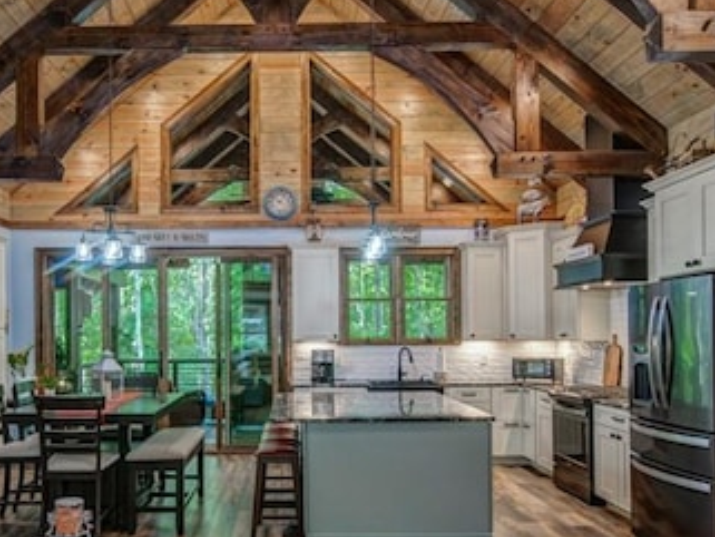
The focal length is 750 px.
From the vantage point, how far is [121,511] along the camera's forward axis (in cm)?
510

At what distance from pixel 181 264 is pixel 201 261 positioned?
0.23 meters

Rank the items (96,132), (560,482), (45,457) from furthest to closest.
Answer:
(96,132)
(560,482)
(45,457)

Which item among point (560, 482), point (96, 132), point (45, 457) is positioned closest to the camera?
point (45, 457)

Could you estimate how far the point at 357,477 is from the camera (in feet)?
15.9

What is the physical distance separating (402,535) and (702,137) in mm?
3641

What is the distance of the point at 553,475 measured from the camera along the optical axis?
706 cm

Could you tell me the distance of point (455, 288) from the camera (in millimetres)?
8500

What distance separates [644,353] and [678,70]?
2.14 metres

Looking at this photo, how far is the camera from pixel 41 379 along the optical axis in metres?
5.40

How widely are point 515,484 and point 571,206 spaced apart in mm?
2974

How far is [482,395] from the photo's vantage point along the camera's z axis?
318 inches

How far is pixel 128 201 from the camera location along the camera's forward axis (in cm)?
823

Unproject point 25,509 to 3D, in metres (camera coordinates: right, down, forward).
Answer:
(-2.59, 1.88, 5.51)

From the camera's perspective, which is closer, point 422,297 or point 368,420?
point 368,420

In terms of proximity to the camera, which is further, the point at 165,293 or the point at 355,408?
the point at 165,293

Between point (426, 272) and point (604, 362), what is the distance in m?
2.12

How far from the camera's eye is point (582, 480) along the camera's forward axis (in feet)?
20.9

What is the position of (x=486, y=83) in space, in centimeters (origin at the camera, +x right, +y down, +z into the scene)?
(117, -172, 732)

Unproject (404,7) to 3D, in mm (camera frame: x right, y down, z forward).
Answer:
(418, -2511, 7503)

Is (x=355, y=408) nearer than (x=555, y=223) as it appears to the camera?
Yes

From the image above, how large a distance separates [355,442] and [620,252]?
2.83 meters

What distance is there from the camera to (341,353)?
27.4 ft
